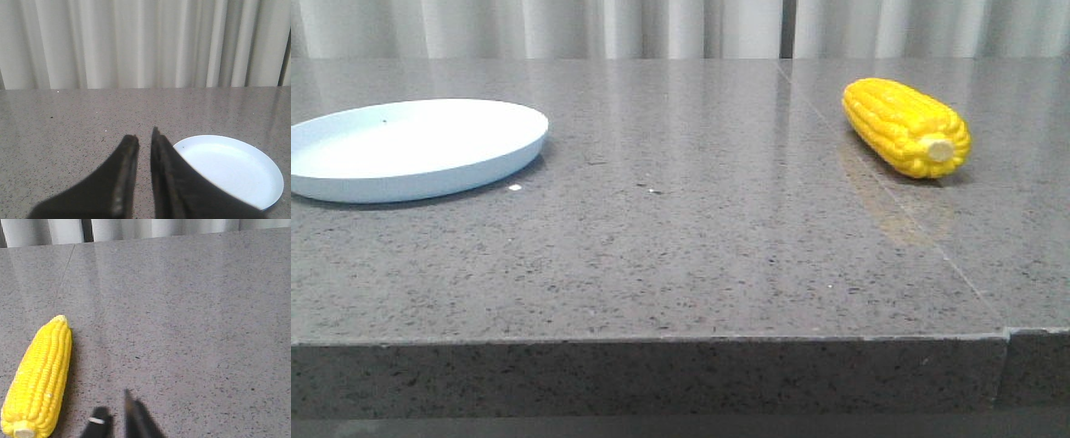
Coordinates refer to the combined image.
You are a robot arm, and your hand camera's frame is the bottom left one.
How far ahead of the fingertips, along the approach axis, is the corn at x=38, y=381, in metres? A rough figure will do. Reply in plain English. The axial distance from the jaws to the corn at x=38, y=381 is 0.21 m.
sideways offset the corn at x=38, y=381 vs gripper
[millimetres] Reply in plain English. The lateral move that lines the hand up with the corn at x=38, y=381 is 73 mm left.
